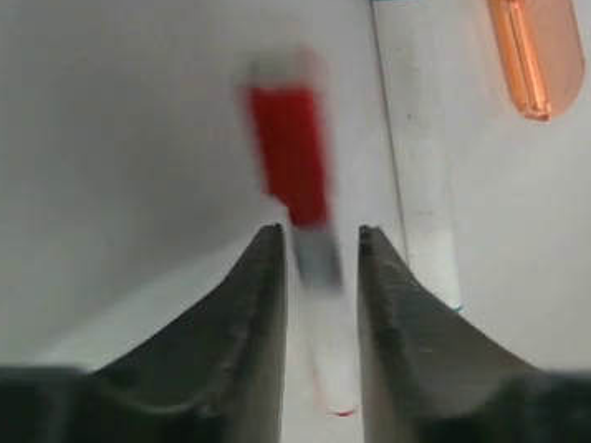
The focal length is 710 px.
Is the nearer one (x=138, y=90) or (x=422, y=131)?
(x=138, y=90)

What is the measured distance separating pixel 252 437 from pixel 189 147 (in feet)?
0.242

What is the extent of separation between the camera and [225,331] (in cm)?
9.3

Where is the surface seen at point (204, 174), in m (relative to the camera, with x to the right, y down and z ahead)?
(-0.018, -0.010, 0.144)

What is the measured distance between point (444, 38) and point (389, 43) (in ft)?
0.079

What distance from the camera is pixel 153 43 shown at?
12.9cm

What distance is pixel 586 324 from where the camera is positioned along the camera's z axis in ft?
0.916

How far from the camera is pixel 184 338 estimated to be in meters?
0.091

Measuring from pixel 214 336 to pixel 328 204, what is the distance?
0.080 metres

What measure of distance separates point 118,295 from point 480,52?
11.8cm

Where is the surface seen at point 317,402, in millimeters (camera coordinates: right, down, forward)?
(6, 45, 185)

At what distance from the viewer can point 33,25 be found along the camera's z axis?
4.53 inches

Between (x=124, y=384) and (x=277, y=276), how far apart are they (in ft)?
0.164

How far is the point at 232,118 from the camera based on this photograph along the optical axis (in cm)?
14.5

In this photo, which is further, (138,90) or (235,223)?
(235,223)

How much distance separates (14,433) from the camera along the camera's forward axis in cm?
3.5

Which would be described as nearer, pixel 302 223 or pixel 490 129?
pixel 302 223

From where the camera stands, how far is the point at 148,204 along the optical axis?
0.138 m

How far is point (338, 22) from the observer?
15.7 cm

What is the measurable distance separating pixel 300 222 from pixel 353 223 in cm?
1.9

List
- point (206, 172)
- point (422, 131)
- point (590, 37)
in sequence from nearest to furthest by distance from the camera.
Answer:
point (206, 172)
point (422, 131)
point (590, 37)

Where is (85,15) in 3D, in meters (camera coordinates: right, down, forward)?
(-0.036, -0.035, 0.120)

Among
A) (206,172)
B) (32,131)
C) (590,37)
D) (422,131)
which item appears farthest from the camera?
(590,37)
